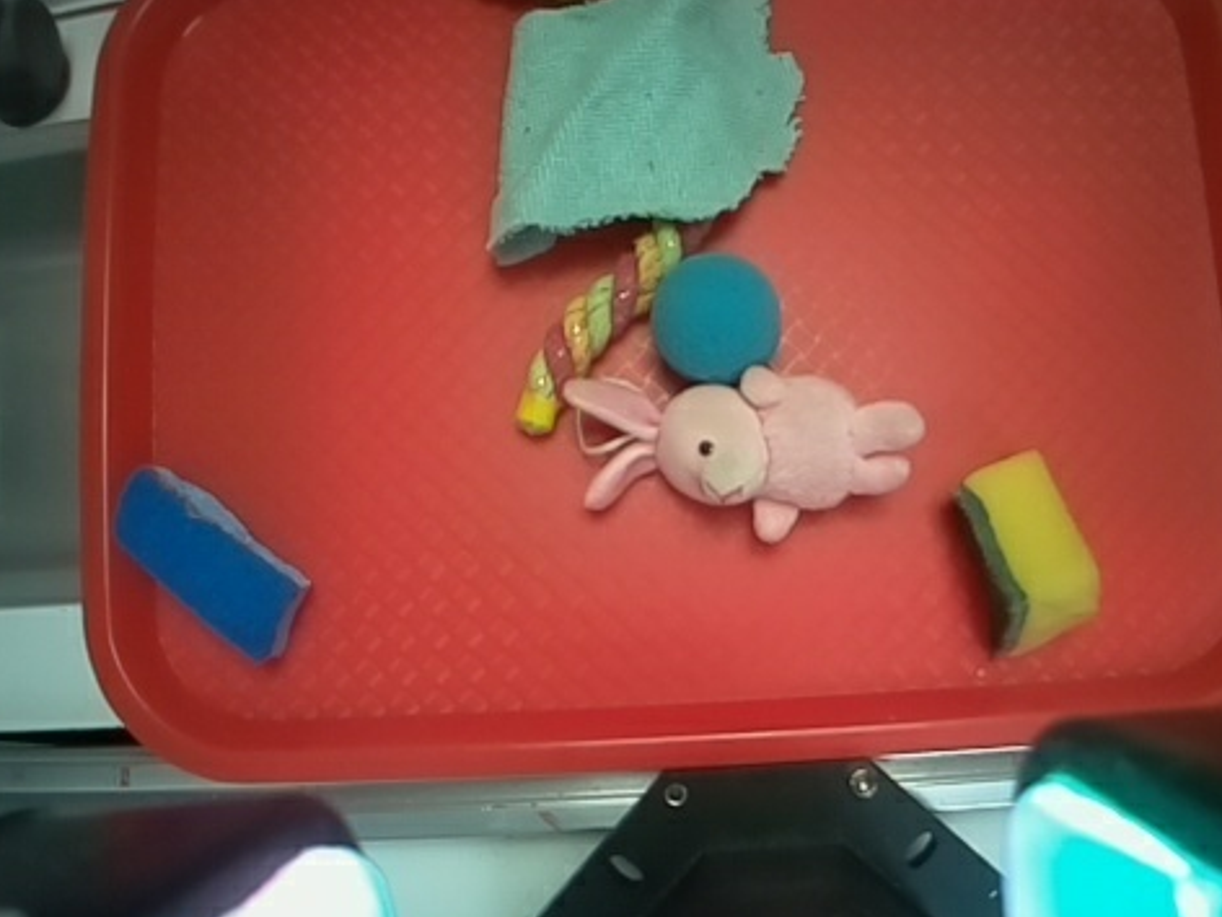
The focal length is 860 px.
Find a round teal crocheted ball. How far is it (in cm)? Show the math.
Pixel: (718, 317)
Edge pixels: (717, 255), (717, 384)
Apparent size = 384 - 255 = 129 px
Physical size ~ 4.3 cm
Depth = focal length * physical size / apparent size = 860 * 4.3 / 129 = 28.7 cm
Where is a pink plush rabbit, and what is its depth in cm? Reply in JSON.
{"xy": [765, 449], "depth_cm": 27.7}
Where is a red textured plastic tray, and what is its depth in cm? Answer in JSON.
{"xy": [1010, 224], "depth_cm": 29.9}
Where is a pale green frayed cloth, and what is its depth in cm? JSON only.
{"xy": [635, 107], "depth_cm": 27.4}
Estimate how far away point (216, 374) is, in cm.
28.7
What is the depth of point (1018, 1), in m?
0.304
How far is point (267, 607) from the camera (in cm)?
27.2
